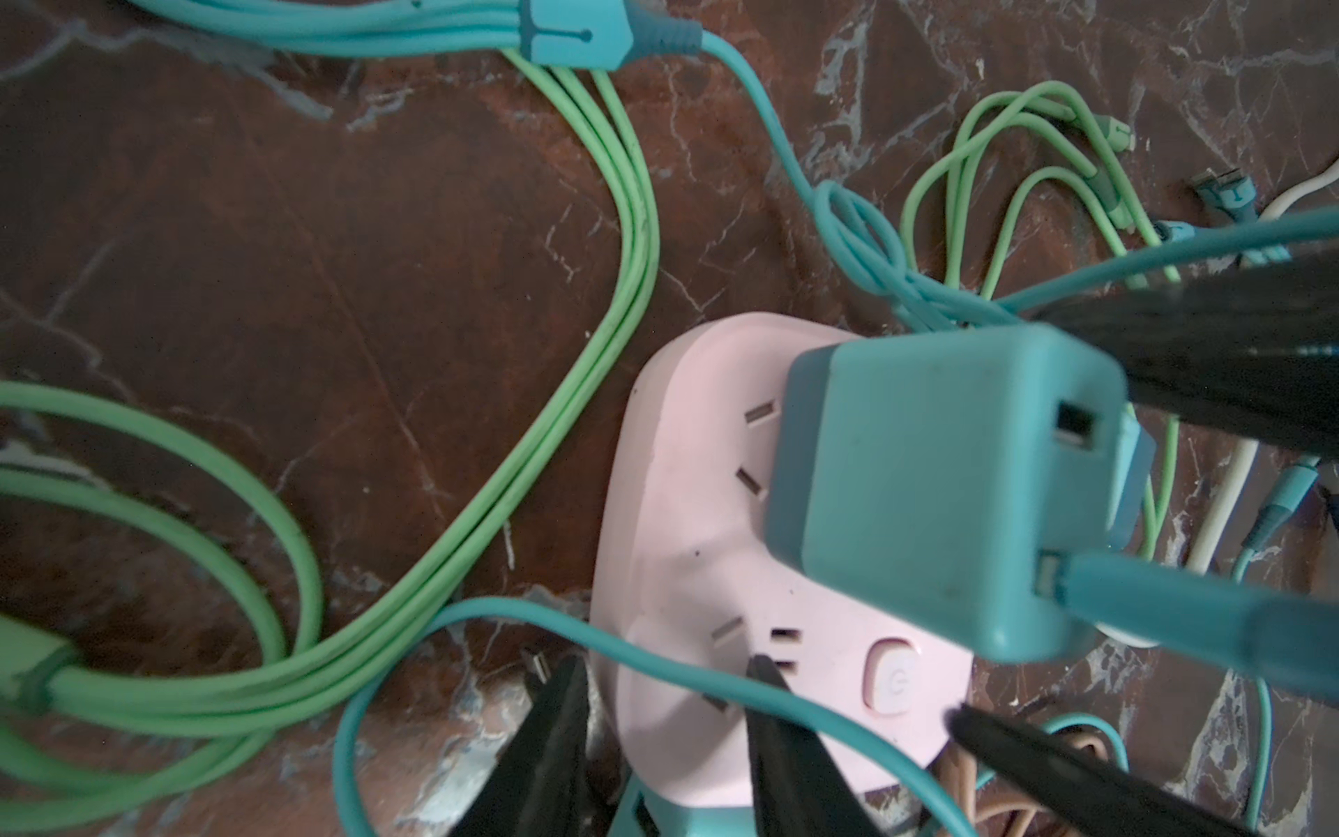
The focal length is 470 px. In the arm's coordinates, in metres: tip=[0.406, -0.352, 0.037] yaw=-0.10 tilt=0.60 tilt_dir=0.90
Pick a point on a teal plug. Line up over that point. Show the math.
Teal plug: pixel (946, 469)
Going straight down, the gripper lands at: (662, 688)
Gap right in the picture ≈ 0.023 m
Gap up in the picture ≈ 0.042 m
Picture right, in the arm's axes = (cos(yaw), sin(yaw)) = (cos(-0.10), sin(-0.10)) = (0.995, -0.100)
Picture up, in the arm's axes = (-sin(yaw), cos(yaw)) = (0.100, 0.995)
Move = gap right * picture right + gap up * picture up = 0.023 * (0.995, -0.100) + 0.042 * (0.100, 0.995) = (0.027, 0.039) m
Goal = tip + move = (0.406, -0.352) + (0.027, 0.039) = (0.433, -0.313) m
Distance to move = sqrt(0.027^2 + 0.039^2) = 0.047 m
Lined up already (within 0.02 m)? 0.047 >= 0.02, so no
